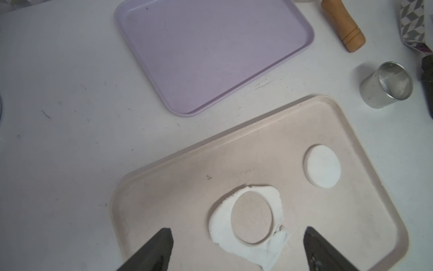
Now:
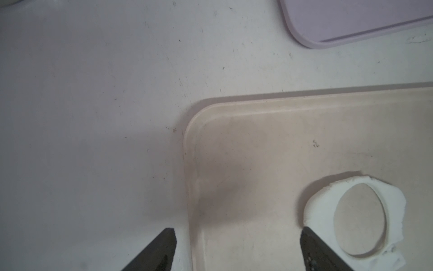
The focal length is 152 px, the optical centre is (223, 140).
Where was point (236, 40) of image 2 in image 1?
[137, 128]
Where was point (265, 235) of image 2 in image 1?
[189, 254]
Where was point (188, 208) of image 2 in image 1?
[128, 257]
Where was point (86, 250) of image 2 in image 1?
out of view
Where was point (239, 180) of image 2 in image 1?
[161, 222]
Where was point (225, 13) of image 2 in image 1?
[125, 113]
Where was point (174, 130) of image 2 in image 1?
[105, 205]
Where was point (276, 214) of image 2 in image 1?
[193, 236]
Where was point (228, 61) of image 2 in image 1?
[135, 143]
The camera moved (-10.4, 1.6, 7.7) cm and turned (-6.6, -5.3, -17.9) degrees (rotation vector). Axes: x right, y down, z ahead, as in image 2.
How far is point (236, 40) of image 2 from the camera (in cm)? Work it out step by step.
Same point in image 1: (137, 128)
Lens distortion: small, but non-square pixels can throw off triangulation
Depth ≈ 15.2 cm
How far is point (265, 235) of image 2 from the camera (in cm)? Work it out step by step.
Same point in image 1: (189, 254)
Lens distortion: small, but non-square pixels can throw off triangulation
Depth ≈ 14.5 cm
